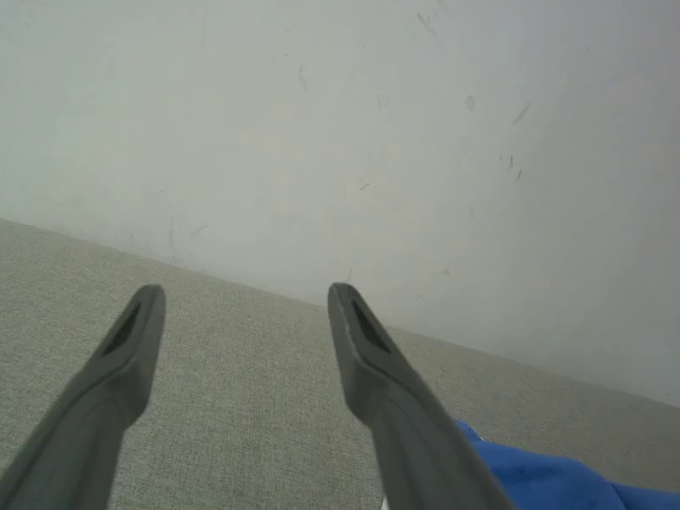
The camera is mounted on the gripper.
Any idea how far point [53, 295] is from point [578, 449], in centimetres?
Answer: 46.3
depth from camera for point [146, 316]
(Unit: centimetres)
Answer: 8.7
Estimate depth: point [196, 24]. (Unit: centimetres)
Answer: 44.6
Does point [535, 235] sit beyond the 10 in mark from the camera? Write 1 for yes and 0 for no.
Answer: 1
